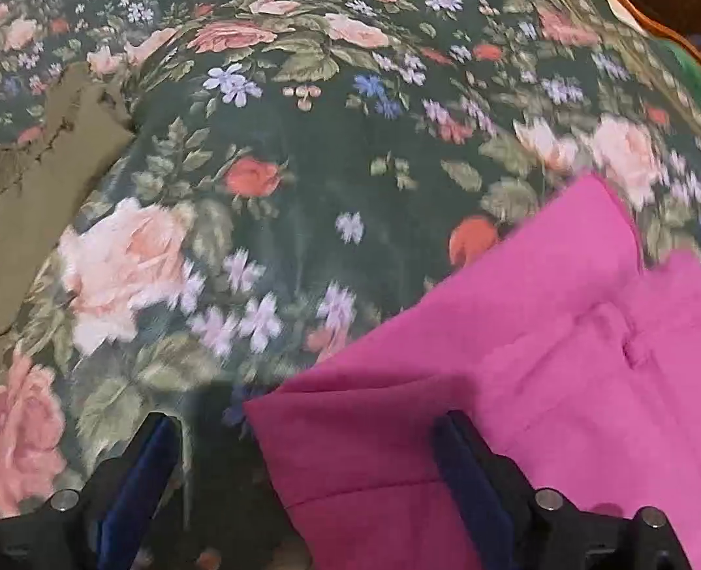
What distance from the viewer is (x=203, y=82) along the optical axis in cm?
15.0

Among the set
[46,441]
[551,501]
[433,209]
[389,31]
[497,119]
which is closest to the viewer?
[551,501]

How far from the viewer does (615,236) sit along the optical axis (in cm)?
13.7

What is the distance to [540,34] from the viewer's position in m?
0.24

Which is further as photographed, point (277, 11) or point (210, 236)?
point (277, 11)

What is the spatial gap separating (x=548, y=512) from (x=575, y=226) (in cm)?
11.0

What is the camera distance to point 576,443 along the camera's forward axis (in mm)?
105

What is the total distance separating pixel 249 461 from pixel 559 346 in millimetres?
105

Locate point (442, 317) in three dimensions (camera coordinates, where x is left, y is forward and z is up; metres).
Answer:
(-0.028, 0.119, -0.010)

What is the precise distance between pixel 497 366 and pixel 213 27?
0.732ft

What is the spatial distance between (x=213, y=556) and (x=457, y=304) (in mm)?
106

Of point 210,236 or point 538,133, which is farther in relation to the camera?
point 538,133

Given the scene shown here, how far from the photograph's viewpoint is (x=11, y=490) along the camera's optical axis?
0.08m

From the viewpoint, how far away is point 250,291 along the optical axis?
125 mm

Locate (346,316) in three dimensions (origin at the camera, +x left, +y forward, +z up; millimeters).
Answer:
(1, 130, -10)

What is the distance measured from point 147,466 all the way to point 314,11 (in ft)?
0.83

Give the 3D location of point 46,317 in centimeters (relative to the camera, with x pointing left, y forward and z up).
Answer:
(10.7, 11.2, -1.0)

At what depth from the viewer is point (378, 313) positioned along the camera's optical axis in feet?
0.43

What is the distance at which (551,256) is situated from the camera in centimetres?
13.1

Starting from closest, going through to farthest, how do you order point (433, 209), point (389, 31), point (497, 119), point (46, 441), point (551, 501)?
point (551, 501)
point (46, 441)
point (433, 209)
point (497, 119)
point (389, 31)

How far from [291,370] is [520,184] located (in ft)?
0.42

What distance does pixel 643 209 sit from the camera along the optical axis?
0.582ft
